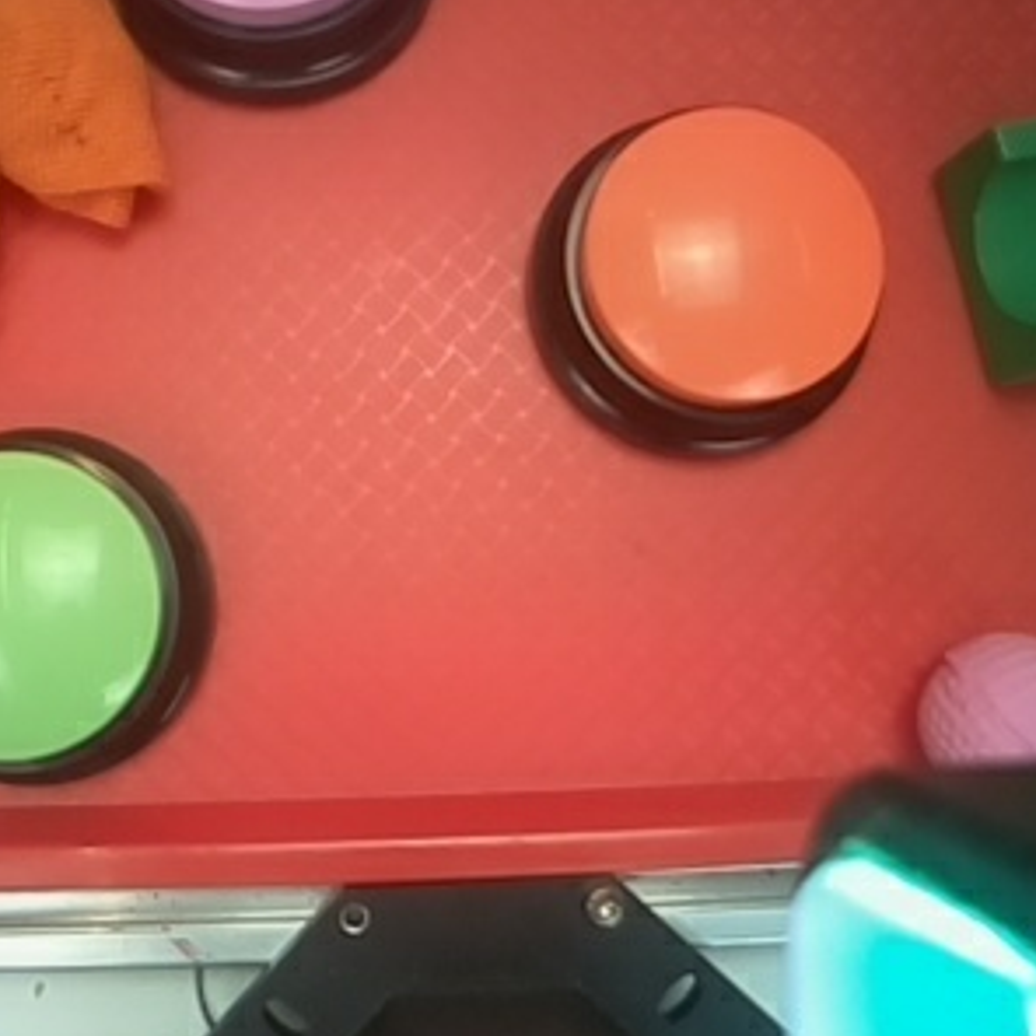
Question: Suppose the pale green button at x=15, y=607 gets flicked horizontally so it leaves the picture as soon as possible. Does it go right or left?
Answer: left

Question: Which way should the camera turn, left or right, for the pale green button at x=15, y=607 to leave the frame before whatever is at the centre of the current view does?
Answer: right

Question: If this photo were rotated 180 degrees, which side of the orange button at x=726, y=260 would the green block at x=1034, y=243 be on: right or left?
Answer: left

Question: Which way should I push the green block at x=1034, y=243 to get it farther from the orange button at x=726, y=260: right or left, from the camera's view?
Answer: right

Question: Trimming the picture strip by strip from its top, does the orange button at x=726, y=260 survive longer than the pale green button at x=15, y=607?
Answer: no

